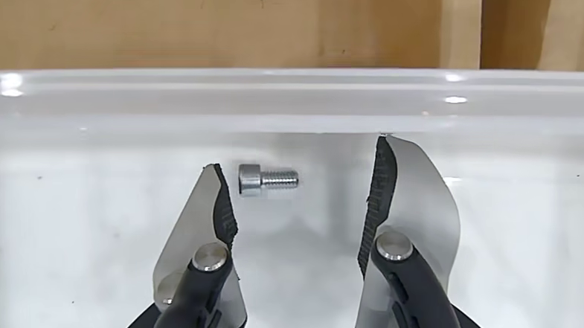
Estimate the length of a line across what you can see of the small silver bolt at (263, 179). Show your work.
Actual size ≈ 2.3 cm
Endpoints: (238, 179), (299, 179)
Size in the image = 299 − 238 = 61 px
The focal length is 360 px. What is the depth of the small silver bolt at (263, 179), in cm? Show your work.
Distance = focal length × actual size ÷ size in the image = 360 × 2.3 ÷ 61 = 13.6 cm
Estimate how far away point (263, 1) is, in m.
0.131
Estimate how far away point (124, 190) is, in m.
0.140
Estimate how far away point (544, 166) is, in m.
0.139
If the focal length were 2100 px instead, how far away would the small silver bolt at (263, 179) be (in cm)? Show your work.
Distance = focal length × actual size ÷ size in the image = 2100 × 2.3 ÷ 61 = 79.2 cm
